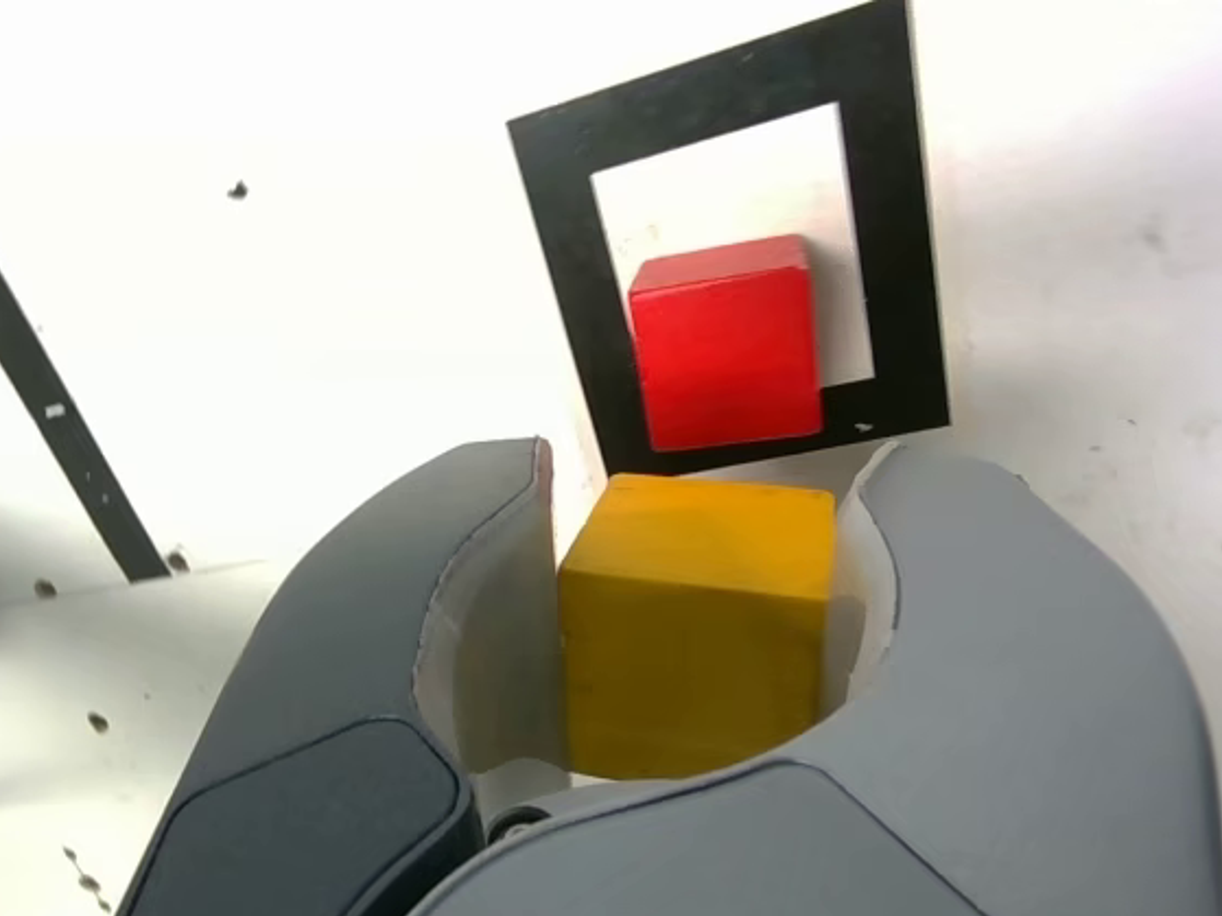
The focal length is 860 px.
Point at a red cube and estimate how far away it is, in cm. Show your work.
Location: (720, 315)
Edges: (638, 355), (813, 333)
Size in pixels = √((813 - 638)² + (355 - 333)²) = 176 px
Real size ≈ 4.0 cm
Depth = focal length × real size / size in pixels = 860 × 4.0 / 176 = 19.5 cm
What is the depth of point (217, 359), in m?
0.27
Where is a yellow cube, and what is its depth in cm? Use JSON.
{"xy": [648, 656], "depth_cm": 12.3}
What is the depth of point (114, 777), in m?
0.38
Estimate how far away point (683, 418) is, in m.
0.21
